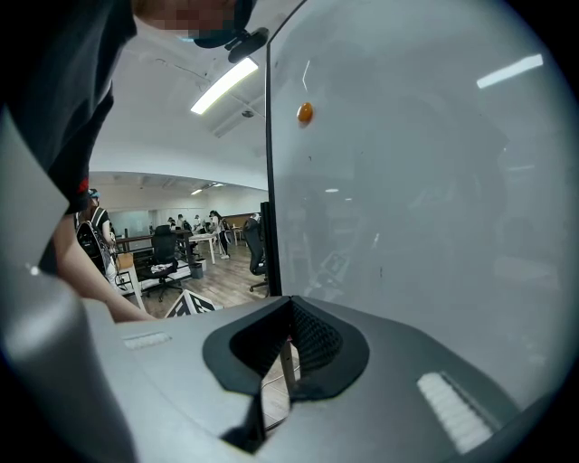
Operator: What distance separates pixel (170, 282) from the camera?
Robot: roughly 2.08 meters
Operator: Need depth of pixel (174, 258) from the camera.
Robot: roughly 2.06 meters
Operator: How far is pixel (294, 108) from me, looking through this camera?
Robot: roughly 0.20 meters
